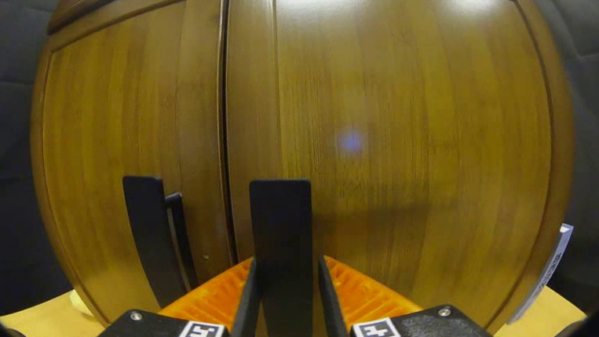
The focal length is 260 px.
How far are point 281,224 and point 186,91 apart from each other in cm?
11.6

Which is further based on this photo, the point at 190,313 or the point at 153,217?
the point at 153,217

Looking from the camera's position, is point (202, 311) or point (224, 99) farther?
point (224, 99)

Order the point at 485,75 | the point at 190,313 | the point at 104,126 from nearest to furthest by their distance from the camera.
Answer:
the point at 190,313 < the point at 485,75 < the point at 104,126

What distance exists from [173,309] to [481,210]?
191mm

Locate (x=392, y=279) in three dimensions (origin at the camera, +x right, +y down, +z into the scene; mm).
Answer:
(66, 90, 155)

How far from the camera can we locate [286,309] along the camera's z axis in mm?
126

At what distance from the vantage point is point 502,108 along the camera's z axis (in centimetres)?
13.0

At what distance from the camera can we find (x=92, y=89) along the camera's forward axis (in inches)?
6.16

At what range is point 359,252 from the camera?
154 millimetres

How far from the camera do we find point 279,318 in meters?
0.13

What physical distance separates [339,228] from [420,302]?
10.7cm

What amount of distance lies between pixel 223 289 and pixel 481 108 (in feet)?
0.63

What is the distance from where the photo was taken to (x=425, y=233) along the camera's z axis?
0.15 m

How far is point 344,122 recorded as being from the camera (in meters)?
0.14

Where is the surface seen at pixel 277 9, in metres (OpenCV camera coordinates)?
(-0.014, -0.118, 0.135)

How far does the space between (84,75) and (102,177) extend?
112 millimetres

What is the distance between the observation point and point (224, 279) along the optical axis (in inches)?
4.49

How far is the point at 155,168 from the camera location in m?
0.16

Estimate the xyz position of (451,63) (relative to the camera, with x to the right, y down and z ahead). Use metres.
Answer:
(0.100, -0.074, 0.129)

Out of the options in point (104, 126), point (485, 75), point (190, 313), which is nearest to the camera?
point (190, 313)

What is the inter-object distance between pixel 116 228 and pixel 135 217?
78mm

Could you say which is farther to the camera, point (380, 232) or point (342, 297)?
point (380, 232)
